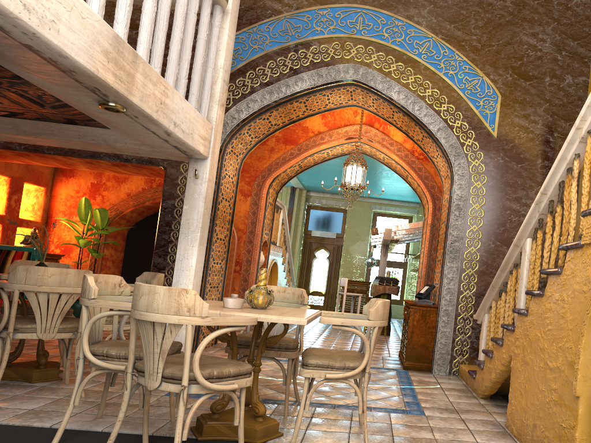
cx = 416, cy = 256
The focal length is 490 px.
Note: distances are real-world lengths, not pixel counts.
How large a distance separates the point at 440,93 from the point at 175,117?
4.44 metres

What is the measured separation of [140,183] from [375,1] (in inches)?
248

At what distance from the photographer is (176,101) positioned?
441 cm

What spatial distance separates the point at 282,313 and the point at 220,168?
14.9 ft

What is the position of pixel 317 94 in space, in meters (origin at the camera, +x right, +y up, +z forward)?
(-1.60, 2.59, 7.87)

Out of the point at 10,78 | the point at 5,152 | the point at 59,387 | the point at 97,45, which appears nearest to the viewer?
the point at 97,45

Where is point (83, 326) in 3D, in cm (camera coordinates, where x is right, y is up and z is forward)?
(-232, -49, 346)

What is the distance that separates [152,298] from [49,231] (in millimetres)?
9502

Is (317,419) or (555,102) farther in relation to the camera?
(555,102)

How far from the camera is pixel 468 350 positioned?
763 cm

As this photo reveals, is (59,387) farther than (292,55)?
No

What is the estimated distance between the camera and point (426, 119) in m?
7.64

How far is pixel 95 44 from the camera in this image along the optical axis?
3136 millimetres

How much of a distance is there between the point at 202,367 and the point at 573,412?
8.22 feet

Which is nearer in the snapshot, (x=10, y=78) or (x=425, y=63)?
(x=10, y=78)

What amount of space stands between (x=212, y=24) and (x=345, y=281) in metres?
8.00

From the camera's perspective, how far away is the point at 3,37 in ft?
8.93

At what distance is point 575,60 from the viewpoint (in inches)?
315

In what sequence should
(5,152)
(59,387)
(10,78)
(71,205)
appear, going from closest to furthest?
(10,78) < (59,387) < (5,152) < (71,205)

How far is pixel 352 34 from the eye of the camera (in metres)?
7.69

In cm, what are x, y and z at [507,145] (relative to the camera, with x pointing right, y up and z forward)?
(146, 177, 784)

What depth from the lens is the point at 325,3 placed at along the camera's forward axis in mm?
7710

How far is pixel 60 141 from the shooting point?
5167mm
